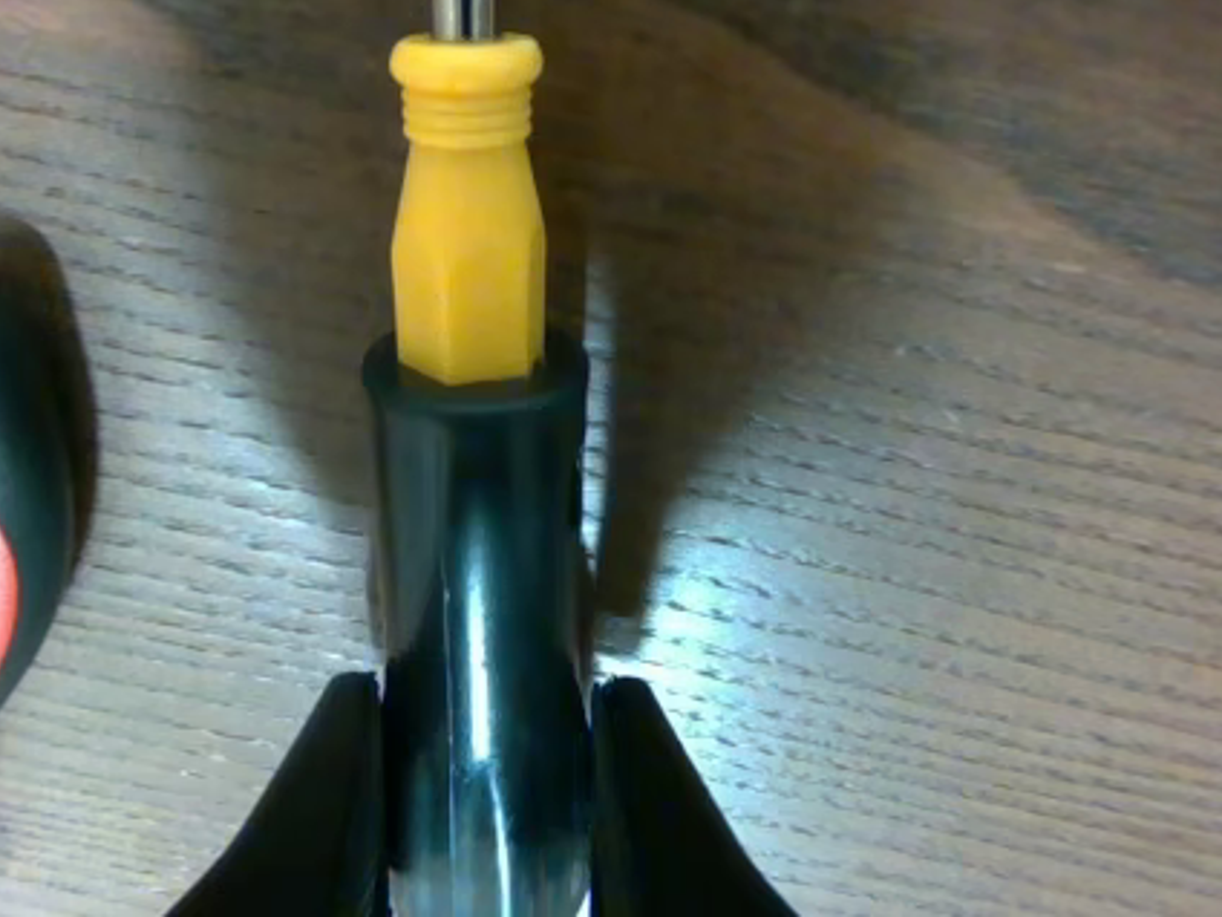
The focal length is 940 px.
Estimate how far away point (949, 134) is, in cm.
7.4
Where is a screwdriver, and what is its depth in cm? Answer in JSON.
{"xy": [468, 197], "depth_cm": 6.4}
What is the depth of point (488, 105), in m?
0.06
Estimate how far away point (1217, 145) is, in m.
0.07
